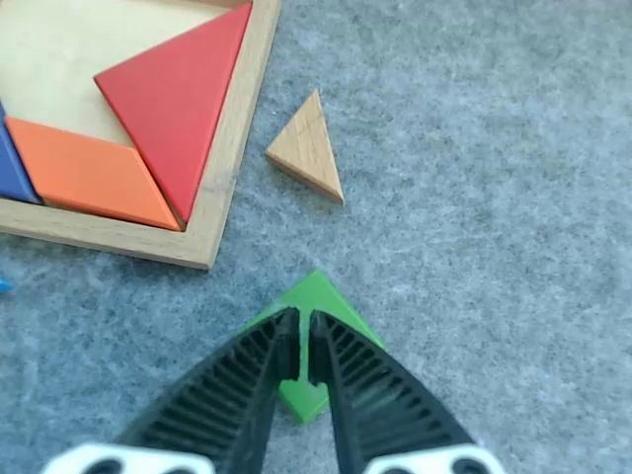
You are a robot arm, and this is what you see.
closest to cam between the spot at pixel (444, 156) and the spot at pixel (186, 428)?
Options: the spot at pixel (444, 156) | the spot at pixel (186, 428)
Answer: the spot at pixel (186, 428)
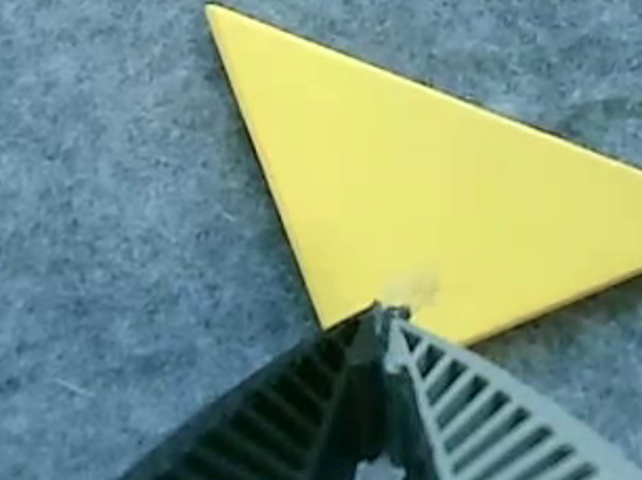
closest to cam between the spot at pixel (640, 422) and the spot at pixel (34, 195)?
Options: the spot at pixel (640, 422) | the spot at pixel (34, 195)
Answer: the spot at pixel (640, 422)
